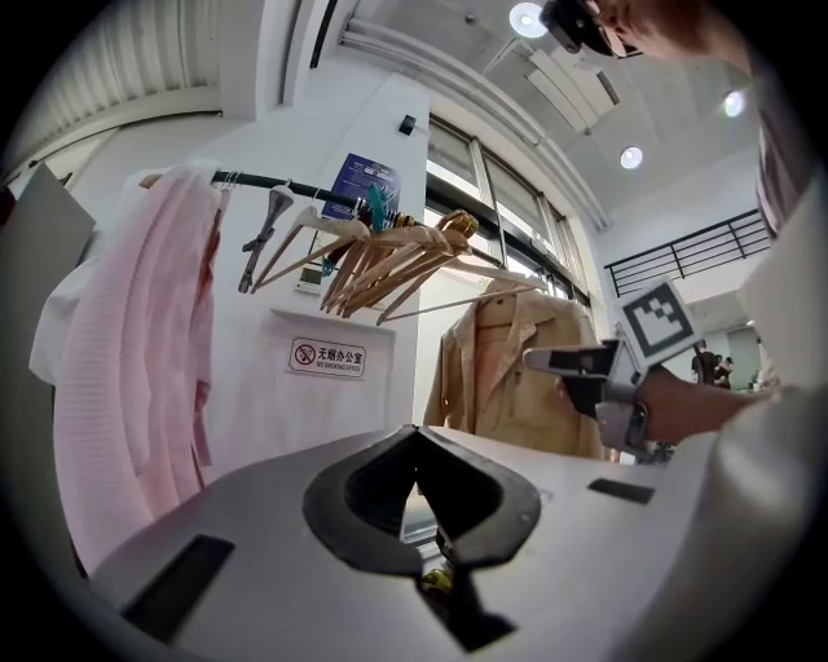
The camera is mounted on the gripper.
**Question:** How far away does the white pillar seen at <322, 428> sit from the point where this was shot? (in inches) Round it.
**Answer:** It's 22 inches away.

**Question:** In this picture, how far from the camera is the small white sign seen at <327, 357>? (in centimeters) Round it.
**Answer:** I'd say 62 centimeters.

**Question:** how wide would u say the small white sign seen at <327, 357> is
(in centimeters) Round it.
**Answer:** I'd estimate 12 centimeters.

